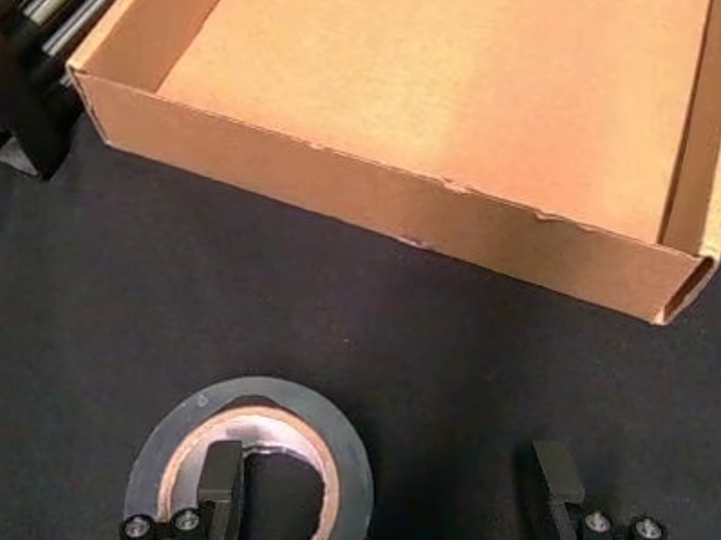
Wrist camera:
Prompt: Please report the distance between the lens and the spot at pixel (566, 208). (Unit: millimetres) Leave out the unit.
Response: 238

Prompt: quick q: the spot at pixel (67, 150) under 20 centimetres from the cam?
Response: Nope

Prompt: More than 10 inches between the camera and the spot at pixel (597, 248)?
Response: Nope

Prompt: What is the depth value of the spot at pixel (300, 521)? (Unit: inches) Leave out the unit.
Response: 7.5

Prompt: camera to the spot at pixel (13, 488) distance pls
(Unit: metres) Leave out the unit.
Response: 0.197

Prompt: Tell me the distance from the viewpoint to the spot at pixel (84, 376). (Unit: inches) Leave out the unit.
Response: 8.4

